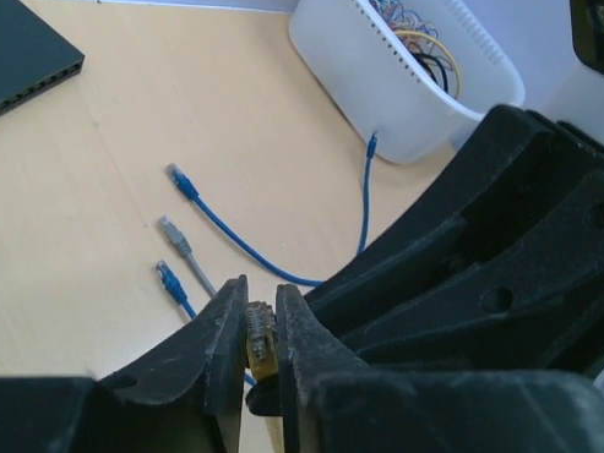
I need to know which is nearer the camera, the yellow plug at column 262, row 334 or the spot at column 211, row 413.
The spot at column 211, row 413
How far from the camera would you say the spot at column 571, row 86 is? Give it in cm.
Approximately 15.2 centimetres
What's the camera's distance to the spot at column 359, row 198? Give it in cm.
Approximately 64.5 centimetres
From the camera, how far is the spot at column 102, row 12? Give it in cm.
Approximately 56.3 centimetres
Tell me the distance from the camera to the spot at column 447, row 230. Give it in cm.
Approximately 15.3 centimetres
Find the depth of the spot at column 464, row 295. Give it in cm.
Approximately 13.9 centimetres
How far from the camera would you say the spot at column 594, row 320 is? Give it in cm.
Approximately 12.9 centimetres
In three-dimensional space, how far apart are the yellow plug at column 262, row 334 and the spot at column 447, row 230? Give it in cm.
Approximately 6.6 centimetres
